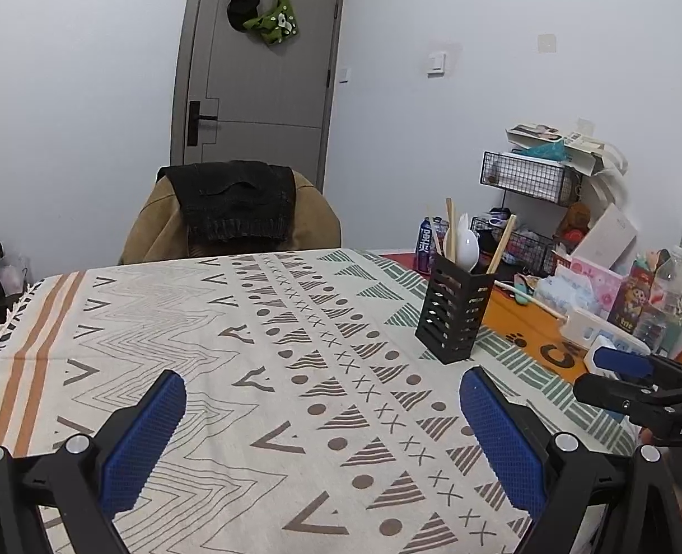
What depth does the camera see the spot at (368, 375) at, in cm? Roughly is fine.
about 37 centimeters
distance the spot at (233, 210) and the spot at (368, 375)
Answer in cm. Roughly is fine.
about 49 centimeters
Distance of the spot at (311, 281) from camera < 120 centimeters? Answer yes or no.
yes
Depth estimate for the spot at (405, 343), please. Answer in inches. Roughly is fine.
about 18 inches
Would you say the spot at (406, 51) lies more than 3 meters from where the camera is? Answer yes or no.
no
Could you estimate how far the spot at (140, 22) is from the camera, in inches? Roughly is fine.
about 44 inches
